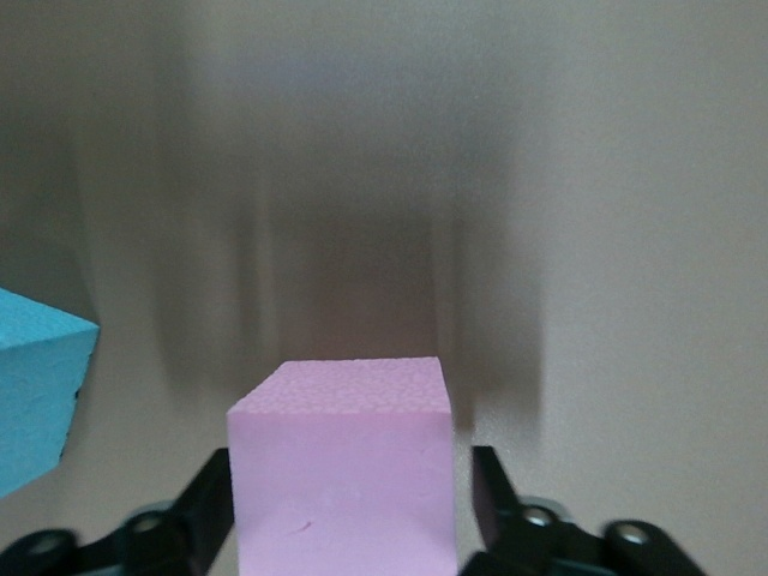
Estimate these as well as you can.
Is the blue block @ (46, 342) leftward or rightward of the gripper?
left
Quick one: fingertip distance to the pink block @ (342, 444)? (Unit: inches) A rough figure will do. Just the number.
2
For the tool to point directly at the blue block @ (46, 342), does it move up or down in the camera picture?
up
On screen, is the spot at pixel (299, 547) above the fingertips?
no
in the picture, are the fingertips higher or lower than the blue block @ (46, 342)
lower
